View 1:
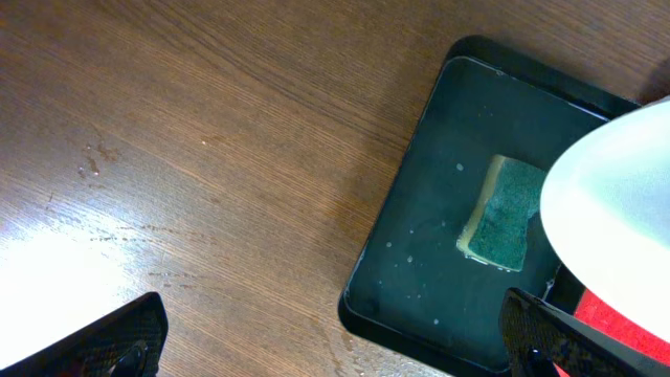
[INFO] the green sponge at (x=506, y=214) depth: 29.7 cm
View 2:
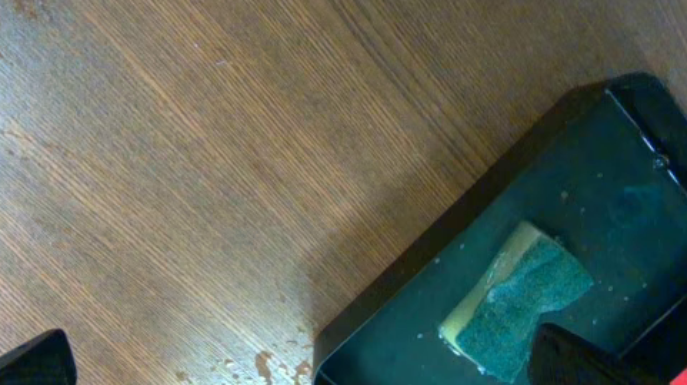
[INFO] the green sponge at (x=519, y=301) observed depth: 30.2 cm
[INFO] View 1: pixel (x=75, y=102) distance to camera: 31.9 cm
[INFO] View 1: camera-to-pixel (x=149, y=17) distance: 31.6 cm
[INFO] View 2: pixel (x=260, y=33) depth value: 26.0 cm
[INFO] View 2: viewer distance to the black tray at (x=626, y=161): 32.2 cm
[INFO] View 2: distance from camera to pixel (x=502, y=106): 30.0 cm
